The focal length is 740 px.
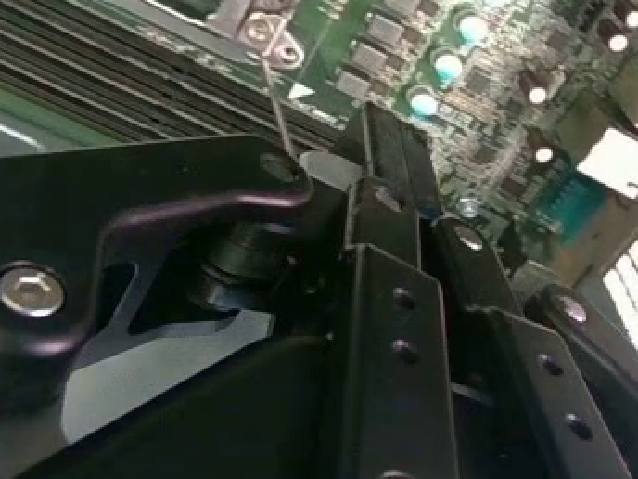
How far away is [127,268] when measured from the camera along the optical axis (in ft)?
0.308

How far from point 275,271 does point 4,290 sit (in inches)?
1.92

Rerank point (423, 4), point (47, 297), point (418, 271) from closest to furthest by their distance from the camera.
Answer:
point (47, 297) → point (418, 271) → point (423, 4)

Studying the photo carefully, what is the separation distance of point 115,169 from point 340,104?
0.527 feet

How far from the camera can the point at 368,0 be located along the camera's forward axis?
0.225 metres

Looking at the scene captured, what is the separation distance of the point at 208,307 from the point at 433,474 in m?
0.050

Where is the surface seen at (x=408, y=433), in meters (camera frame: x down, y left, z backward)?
(0.019, -0.009, -0.072)

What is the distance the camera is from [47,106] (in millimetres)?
248

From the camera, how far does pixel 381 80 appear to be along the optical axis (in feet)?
0.786

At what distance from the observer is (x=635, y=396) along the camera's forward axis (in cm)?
10.3

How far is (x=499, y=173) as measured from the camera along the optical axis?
0.849 feet

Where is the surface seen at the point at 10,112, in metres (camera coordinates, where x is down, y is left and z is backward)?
(-0.044, 0.106, -0.250)

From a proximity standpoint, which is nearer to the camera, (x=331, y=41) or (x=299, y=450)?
(x=299, y=450)

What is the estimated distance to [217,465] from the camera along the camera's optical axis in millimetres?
69

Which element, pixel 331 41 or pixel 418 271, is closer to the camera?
pixel 418 271

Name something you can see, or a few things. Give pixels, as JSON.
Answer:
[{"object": "thin wire lever", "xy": [277, 106]}]

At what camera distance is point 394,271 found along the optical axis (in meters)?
0.097

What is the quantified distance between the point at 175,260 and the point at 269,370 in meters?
0.030
